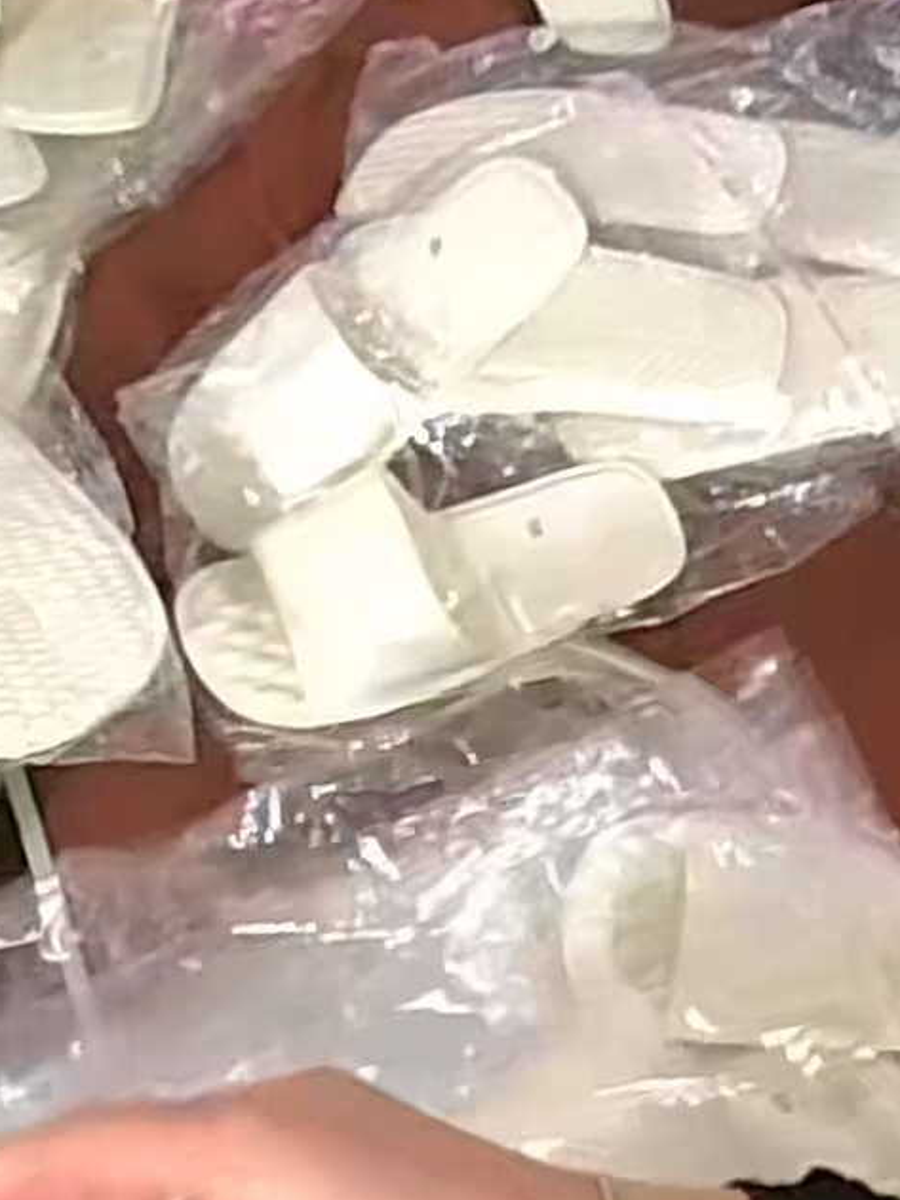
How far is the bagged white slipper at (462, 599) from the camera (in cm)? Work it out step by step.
Edges: (191, 673), (654, 475)
Actual size parallel to the image plane ≈ 23.2 cm
Size in the image = √((654 - 191)² + (673 - 475)²) = 504 px
Focal length ≈ 1470 px
Depth = focal length × actual size / size in the image = 1470 × 23.2 / 504 = 67.7 cm
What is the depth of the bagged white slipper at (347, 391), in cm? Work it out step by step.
Edges: (186, 515), (547, 168)
Actual size parallel to the image plane ≈ 23.9 cm
Size in the image = √((547 - 186)² + (515 - 168)²) = 501 px
Depth = focal length × actual size / size in the image = 1470 × 23.9 / 501 = 70.1 cm
